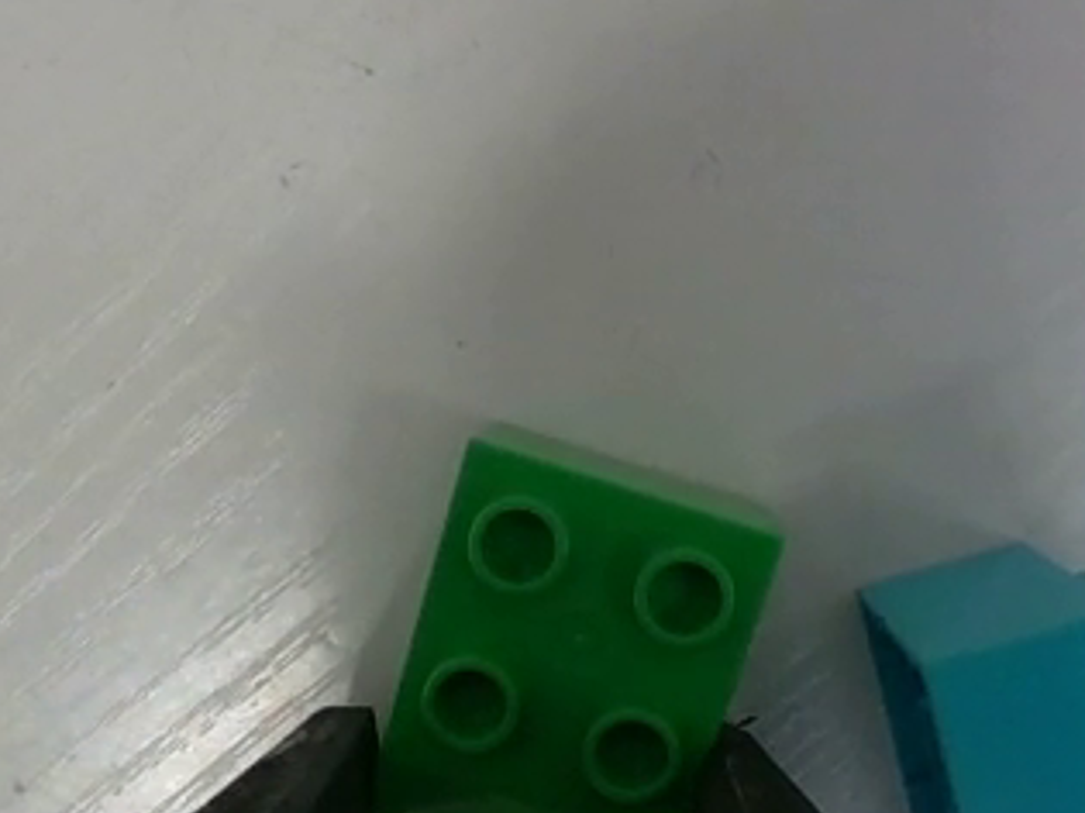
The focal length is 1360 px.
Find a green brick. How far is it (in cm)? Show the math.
Position in the image: (597, 590)
Edge pixels: (420, 619), (726, 714)
Apparent span = √((726 − 420)² + (714 − 619)²) = 320 px
Real span ≈ 3.1 cm
Distance from the camera = focal length × real span ÷ apparent span = 1360 × 3.1 ÷ 320 = 13.2 cm
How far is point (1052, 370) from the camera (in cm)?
14.2
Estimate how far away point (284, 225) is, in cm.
14.0
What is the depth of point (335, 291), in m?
0.141
